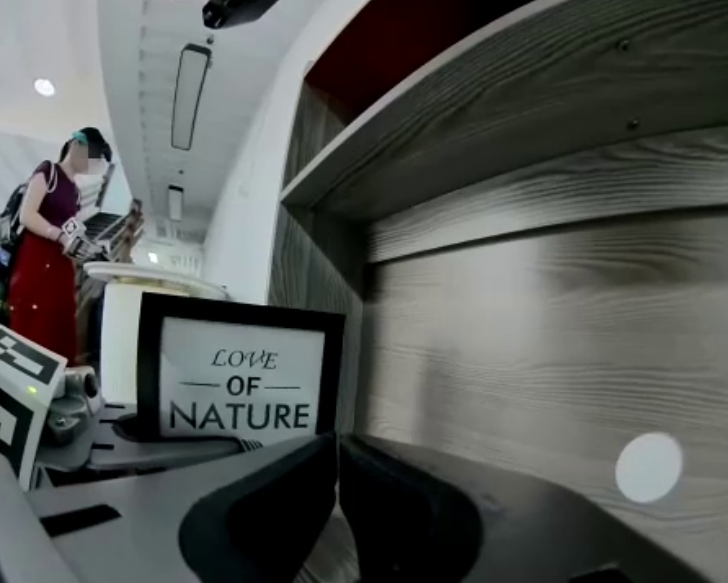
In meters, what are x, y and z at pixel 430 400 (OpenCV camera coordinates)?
(0.070, 0.113, 0.240)

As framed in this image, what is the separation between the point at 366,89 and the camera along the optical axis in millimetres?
335

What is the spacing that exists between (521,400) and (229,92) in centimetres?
277.1

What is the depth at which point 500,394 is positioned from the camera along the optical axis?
18.7 centimetres

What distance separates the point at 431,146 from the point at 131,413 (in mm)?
320

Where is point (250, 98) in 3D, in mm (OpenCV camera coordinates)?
(-987, -1794, 1823)

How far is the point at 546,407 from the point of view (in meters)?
0.156

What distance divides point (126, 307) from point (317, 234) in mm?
746

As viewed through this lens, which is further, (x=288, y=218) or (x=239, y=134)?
(x=239, y=134)

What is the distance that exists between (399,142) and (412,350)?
0.673 feet

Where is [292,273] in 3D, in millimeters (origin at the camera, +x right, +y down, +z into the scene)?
(-82, -21, 277)

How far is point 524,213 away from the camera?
18.9 centimetres

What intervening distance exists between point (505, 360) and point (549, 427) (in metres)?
0.064

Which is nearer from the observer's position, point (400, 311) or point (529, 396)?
point (529, 396)

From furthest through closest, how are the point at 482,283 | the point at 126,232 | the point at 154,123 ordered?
1. the point at 126,232
2. the point at 154,123
3. the point at 482,283

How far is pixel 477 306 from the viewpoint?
22.0 centimetres

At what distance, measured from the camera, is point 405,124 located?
162mm

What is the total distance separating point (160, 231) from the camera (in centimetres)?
397.9

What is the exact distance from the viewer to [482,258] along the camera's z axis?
22.2 cm

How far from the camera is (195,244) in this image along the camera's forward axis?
4.450 m

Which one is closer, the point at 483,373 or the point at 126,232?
the point at 483,373

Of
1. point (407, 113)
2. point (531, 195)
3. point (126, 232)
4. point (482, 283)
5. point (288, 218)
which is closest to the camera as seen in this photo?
point (407, 113)

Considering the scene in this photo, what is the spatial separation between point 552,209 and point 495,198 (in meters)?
0.053
